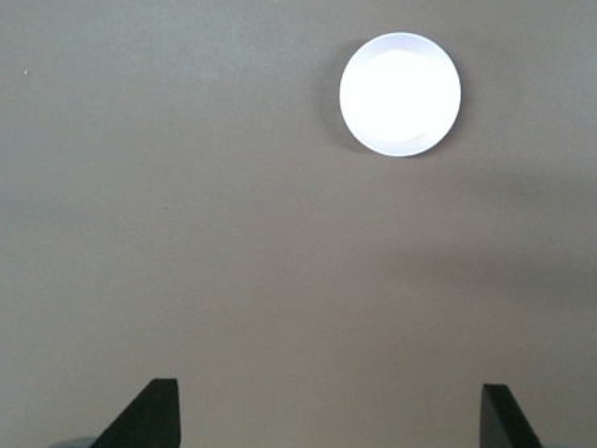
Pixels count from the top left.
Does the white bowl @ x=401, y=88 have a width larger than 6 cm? Yes
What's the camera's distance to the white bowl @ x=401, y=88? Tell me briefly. Somewhere near 53.8 cm.
